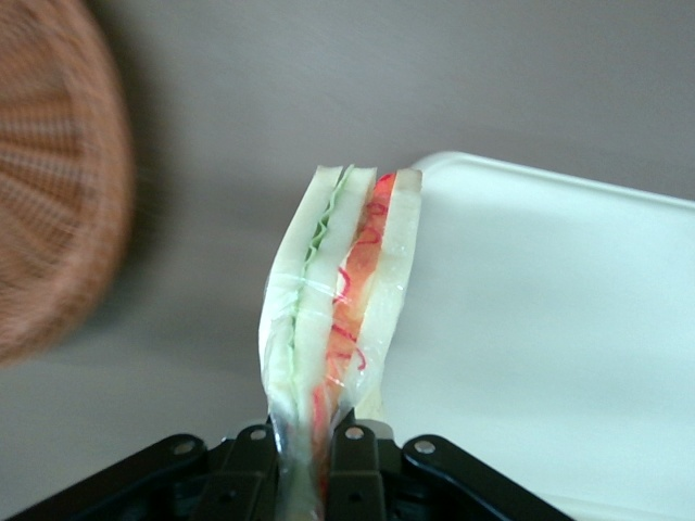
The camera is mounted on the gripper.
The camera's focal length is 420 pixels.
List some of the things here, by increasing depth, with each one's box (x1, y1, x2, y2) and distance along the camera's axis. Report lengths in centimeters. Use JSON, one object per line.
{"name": "brown wicker basket", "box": [0, 0, 134, 365], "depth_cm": 25.7}
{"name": "white plastic tray", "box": [383, 152, 695, 521], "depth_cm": 29.5}

